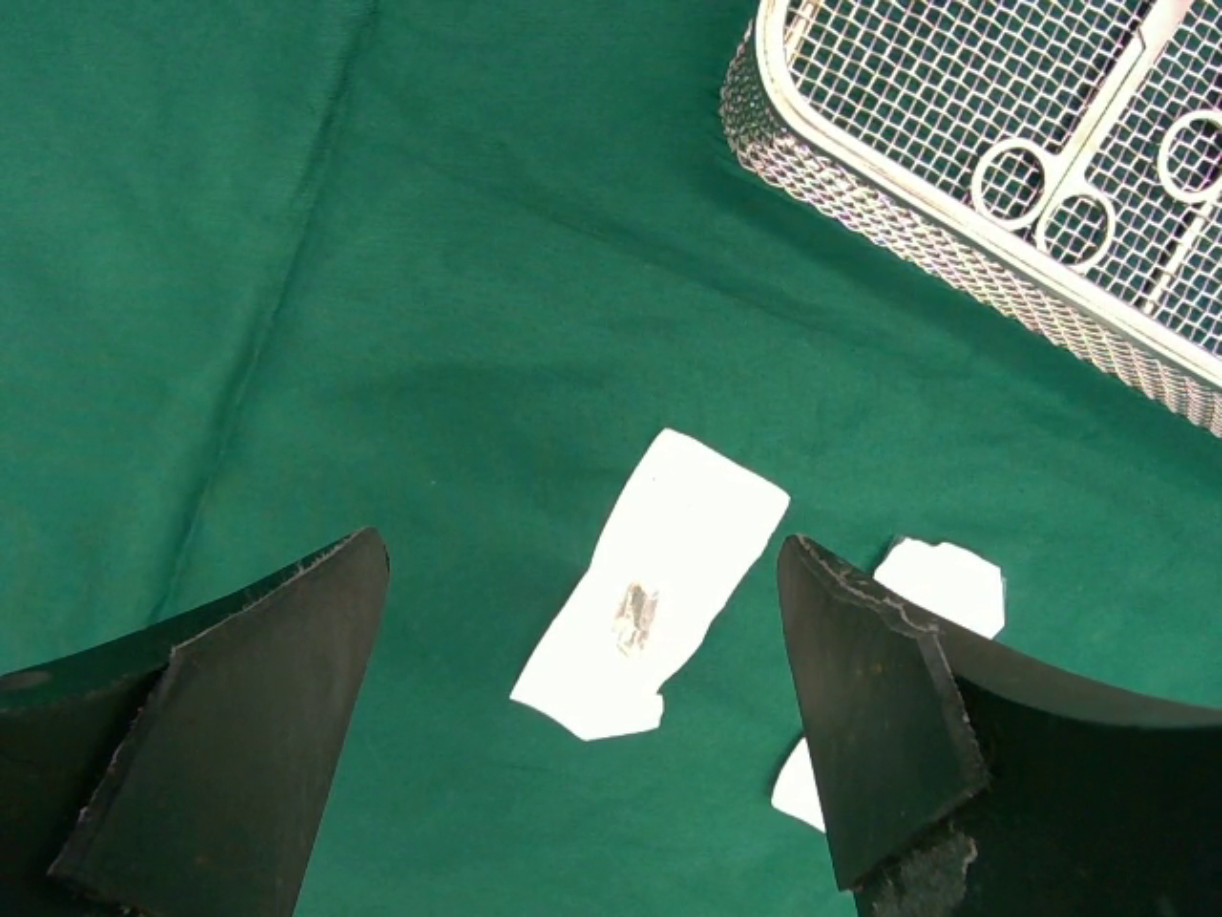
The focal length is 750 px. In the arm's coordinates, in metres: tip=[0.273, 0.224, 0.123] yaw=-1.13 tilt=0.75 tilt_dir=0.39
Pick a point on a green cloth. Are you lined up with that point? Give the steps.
Green cloth: pixel (392, 266)
Going straight down, the gripper lands at: (578, 477)
Error right in the image ≈ -0.060 m
Error up in the image ≈ 0.068 m
Image right, in the arm's axes = (cos(yaw), sin(yaw)) = (cos(-1.13), sin(-1.13)) = (0.427, -0.904)
Image up, in the arm's axes = (-sin(yaw), cos(yaw)) = (0.904, 0.427)
Move = error right × image right + error up × image up = -0.060 × (0.427, -0.904) + 0.068 × (0.904, 0.427) = (0.036, 0.083) m
Goal = tip + move = (0.273, 0.224) + (0.036, 0.083) = (0.309, 0.307) m
Distance to move = √(0.036² + 0.083²) = 0.090 m
Lined up (within 0.02 m)? 0.090 ≥ 0.02, so no
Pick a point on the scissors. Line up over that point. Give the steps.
Scissors: pixel (1062, 167)
Going straight down, the gripper lands at: (578, 477)
Error right in the image ≈ 0.155 m
Error up in the image ≈ 0.103 m
Image right, in the arm's axes = (cos(yaw), sin(yaw)) = (cos(-1.13), sin(-1.13)) = (0.427, -0.904)
Image up, in the arm's axes = (-sin(yaw), cos(yaw)) = (0.904, 0.427)
Move = error right × image right + error up × image up = 0.155 × (0.427, -0.904) + 0.103 × (0.904, 0.427) = (0.159, -0.096) m
Goal = tip + move = (0.273, 0.224) + (0.159, -0.096) = (0.432, 0.128) m
Distance to move = √(0.159² + (-0.096)²) = 0.186 m
Lined up to begin with (within 0.02 m)? 0.186 ≥ 0.02, so no
